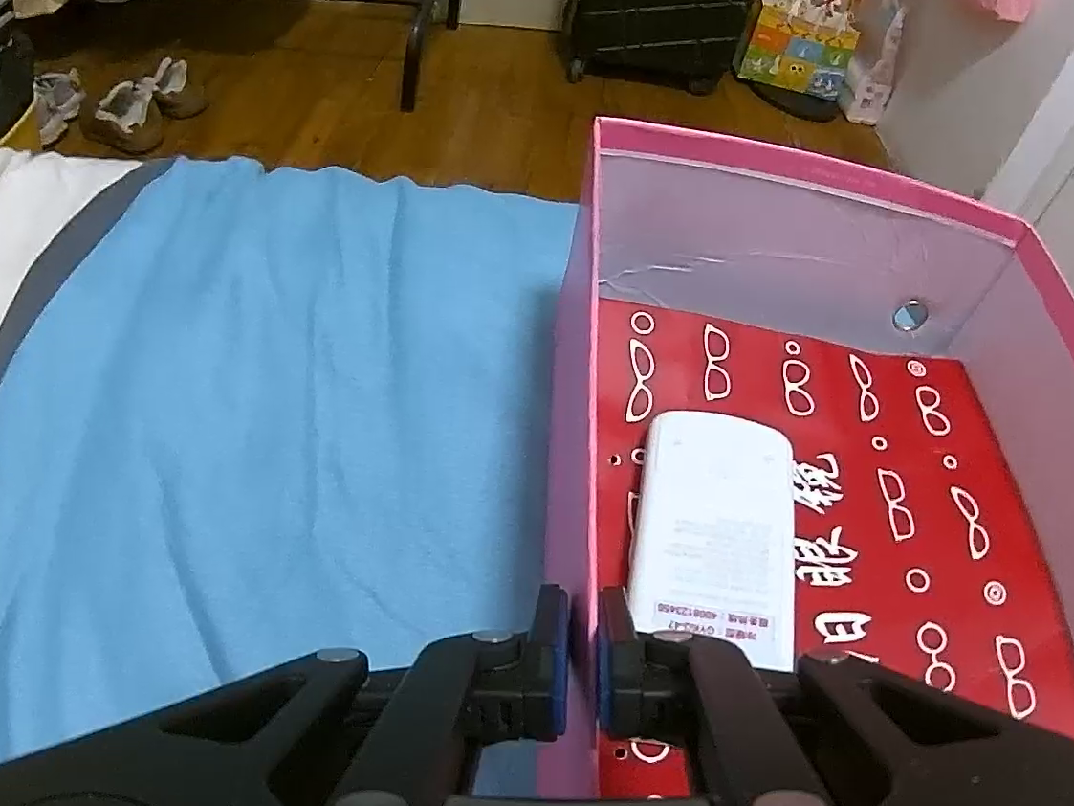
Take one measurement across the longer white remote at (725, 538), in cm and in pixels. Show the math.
Physical size ≈ 5.1 cm
Opposite edges: (636, 530), (792, 545)
Size in pixels = √((792 - 636)² + (545 - 530)²) = 157 px
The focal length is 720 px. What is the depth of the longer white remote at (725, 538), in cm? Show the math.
Distance from the camera = focal length · physical size / size in pixels = 720 · 5.1 / 157 = 23.4 cm
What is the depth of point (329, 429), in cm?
27.3
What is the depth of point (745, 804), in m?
0.059
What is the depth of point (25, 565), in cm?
21.2
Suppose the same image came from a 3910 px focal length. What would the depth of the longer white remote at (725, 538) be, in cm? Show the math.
Distance from the camera = focal length · physical size / size in pixels = 3910 · 5.1 / 157 = 127.0 cm
